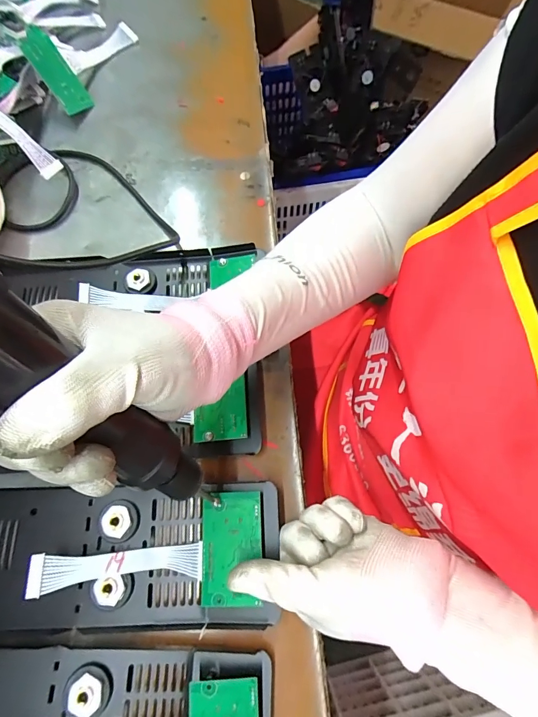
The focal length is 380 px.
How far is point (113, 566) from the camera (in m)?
0.26
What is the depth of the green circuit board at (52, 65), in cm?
43.5
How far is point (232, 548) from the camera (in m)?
0.27
